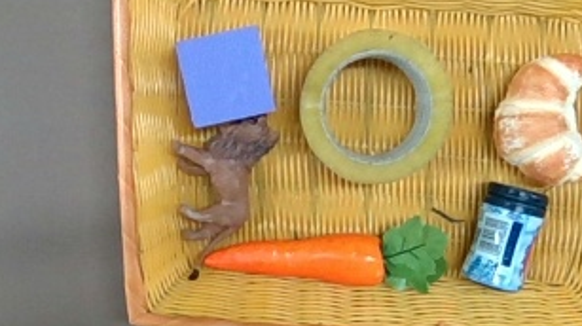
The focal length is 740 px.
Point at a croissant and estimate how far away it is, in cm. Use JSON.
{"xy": [539, 137], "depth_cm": 53.9}
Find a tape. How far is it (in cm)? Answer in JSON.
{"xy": [395, 48], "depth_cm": 53.1}
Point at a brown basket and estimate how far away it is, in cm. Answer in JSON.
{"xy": [491, 8], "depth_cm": 55.8}
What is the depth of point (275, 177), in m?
0.590
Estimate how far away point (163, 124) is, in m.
0.555
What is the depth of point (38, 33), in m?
0.575
